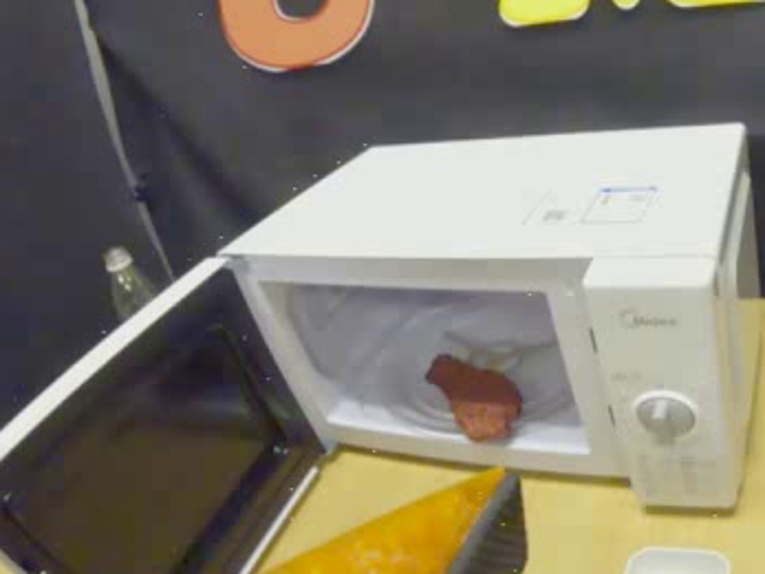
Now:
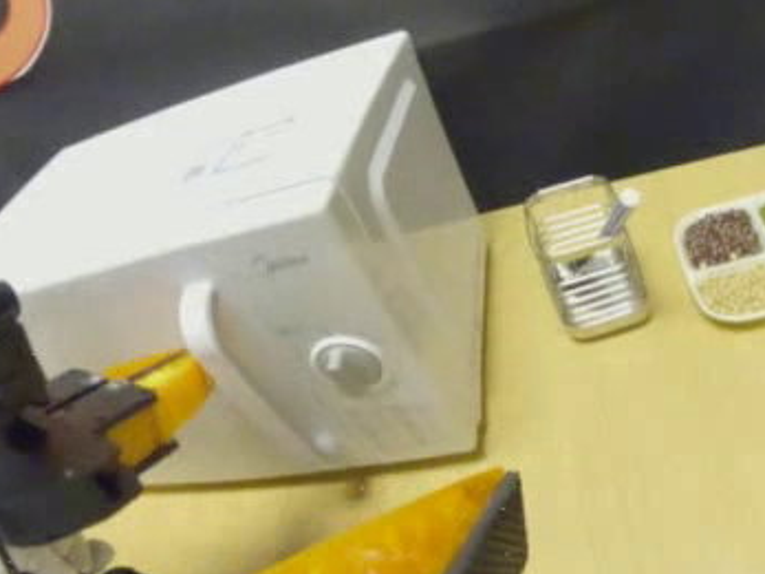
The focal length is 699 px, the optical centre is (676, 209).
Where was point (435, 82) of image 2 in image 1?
[755, 175]
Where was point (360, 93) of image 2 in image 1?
[721, 180]
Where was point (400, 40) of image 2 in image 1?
[739, 132]
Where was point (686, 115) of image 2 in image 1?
out of view
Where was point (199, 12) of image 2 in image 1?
[513, 47]
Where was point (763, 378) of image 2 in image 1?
out of view
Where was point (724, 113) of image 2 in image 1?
out of view
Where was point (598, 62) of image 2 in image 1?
out of view
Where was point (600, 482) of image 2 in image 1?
out of view
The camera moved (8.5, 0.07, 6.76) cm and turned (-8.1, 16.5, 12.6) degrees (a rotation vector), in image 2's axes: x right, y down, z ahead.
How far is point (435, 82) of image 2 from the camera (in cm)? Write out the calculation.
Same point in image 1: (755, 175)
Lens distortion: too large to triangulate
Depth ≈ 78.4 cm
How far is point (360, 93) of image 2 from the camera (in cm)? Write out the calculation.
Same point in image 1: (721, 180)
Lens distortion: too large to triangulate
Depth ≈ 45.6 cm
